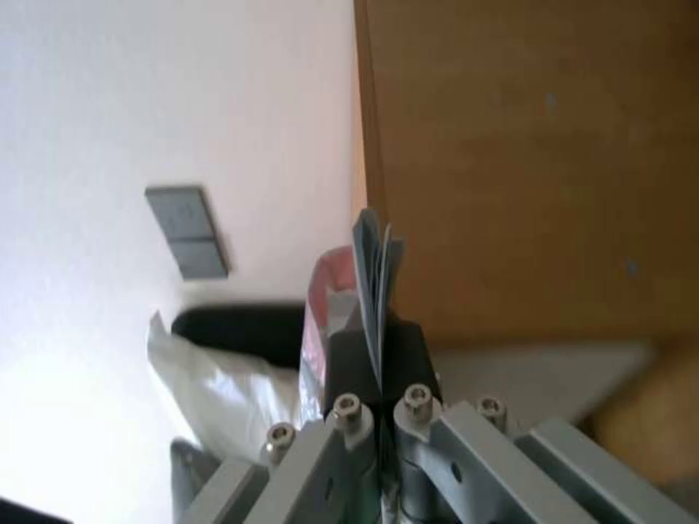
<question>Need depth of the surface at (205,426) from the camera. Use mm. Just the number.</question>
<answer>692</answer>
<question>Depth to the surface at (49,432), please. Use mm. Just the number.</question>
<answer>1156</answer>
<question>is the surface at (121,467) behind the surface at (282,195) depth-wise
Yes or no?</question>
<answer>Yes.</answer>
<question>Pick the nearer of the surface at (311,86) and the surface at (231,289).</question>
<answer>surface at (311,86)</answer>
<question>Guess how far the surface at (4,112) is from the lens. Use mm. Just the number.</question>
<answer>454</answer>
